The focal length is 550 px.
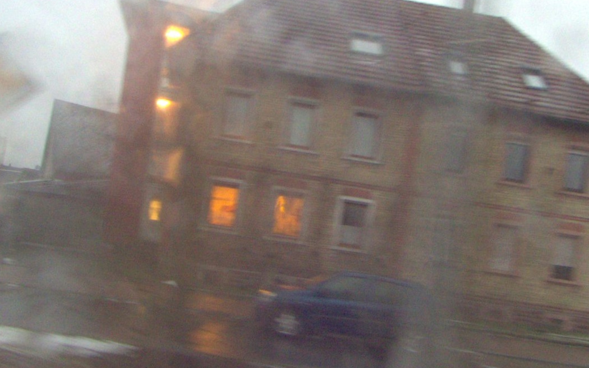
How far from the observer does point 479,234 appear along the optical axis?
246 inches

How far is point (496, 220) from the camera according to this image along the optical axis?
5984 millimetres

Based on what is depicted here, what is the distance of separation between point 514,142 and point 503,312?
1.85 meters

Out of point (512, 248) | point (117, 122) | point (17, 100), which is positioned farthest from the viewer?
point (117, 122)

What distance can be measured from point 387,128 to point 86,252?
11.5 feet

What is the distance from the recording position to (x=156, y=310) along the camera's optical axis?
6238 millimetres

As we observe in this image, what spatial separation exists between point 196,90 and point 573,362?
11.1 meters

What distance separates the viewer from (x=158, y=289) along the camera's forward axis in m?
5.93

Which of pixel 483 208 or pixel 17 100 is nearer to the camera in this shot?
pixel 17 100

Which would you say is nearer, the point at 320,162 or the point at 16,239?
the point at 320,162

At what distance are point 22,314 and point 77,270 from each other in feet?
13.4

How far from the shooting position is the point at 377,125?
6506 millimetres

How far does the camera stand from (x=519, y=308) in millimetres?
5447

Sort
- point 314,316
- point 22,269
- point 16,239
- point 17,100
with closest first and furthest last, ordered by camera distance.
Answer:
1. point 17,100
2. point 314,316
3. point 22,269
4. point 16,239

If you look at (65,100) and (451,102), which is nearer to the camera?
(451,102)

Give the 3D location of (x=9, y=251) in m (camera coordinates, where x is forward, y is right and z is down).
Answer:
(17.71, -9.09, 2.07)

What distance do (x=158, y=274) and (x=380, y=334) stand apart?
2.86 meters

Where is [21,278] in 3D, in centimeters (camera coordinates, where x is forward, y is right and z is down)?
(1279, -634, 211)

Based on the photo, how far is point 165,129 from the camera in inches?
277

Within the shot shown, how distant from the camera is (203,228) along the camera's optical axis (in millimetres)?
5449

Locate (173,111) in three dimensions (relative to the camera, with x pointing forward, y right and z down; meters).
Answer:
(6.41, -1.37, -0.78)

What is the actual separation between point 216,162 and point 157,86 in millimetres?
1214

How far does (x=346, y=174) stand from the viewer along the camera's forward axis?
62.3ft
